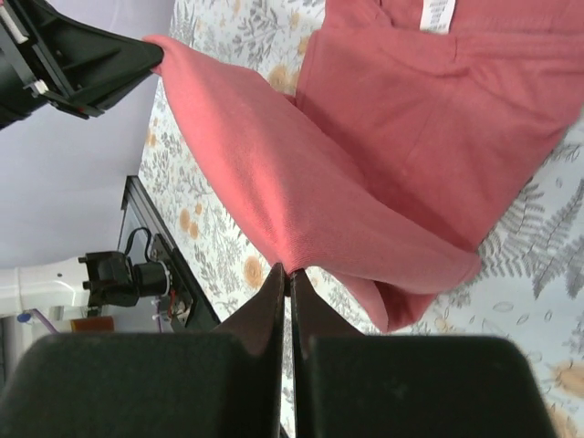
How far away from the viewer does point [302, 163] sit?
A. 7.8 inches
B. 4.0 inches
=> A.
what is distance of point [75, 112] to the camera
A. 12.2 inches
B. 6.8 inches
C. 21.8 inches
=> A.
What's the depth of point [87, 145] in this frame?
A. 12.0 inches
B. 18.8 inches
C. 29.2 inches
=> C.
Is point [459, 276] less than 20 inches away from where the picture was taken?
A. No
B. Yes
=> B.
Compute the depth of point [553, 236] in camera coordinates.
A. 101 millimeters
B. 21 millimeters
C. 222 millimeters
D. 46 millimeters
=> C.
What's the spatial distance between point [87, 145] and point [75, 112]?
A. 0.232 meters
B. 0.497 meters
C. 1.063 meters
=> B.
